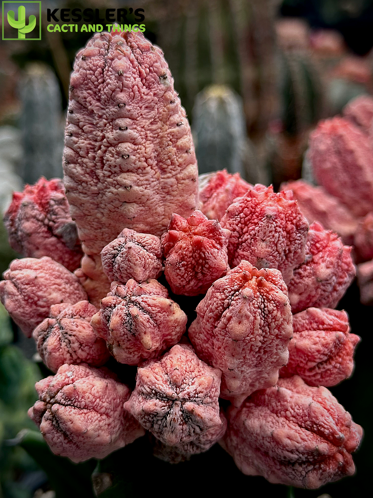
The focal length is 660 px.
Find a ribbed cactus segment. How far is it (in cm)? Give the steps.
Location: (40, 124)
Endpoints: (40, 63), (41, 175)
Apparent size = sqrt((41 - 40)^2 + (175 - 63)^2) = 112 px
True size: about 10.1 cm
Distance = focal length * true size / apparent size = 660 * 10.1 / 112 = 59.5 cm
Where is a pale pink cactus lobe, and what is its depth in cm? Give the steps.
Location: (126, 142)
Endpoints: (121, 33), (128, 227)
Apparent size = sqrt((128 - 121)^2 + (227 - 33)^2) = 194 px
True size: about 7.2 cm
Distance = focal length * true size / apparent size = 660 * 7.2 / 194 = 24.5 cm
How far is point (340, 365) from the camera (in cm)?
25.3
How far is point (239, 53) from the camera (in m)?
0.686
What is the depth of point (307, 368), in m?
0.253
